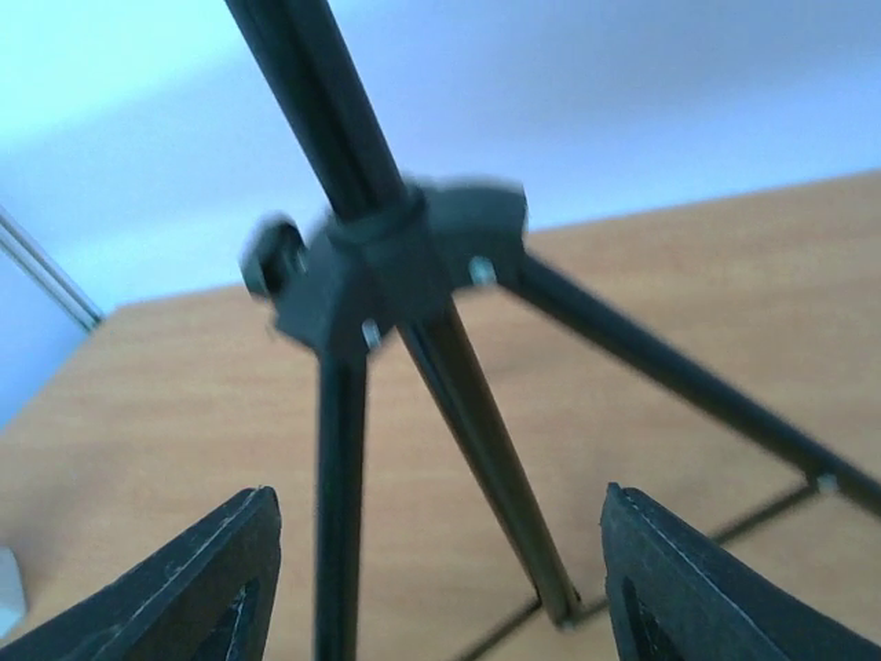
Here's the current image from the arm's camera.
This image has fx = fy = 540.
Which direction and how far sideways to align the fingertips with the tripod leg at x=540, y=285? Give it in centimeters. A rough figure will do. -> 3 centimeters right.
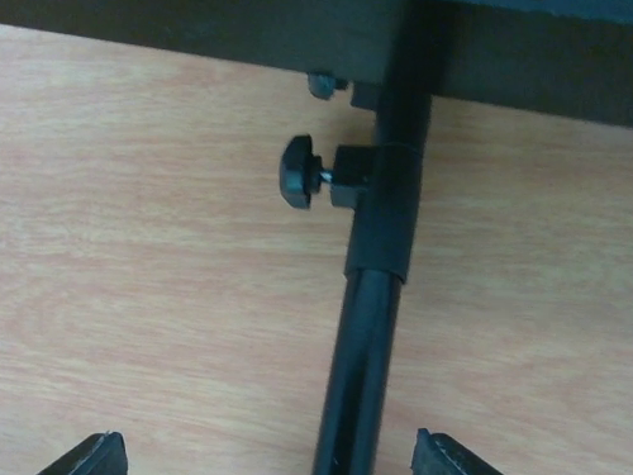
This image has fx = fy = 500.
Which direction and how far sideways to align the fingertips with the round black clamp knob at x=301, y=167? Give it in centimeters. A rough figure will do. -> 1 centimeter right.
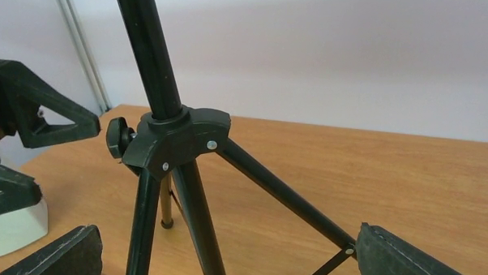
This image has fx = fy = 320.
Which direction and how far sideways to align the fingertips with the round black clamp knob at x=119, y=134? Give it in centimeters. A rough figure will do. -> 6 centimeters left.
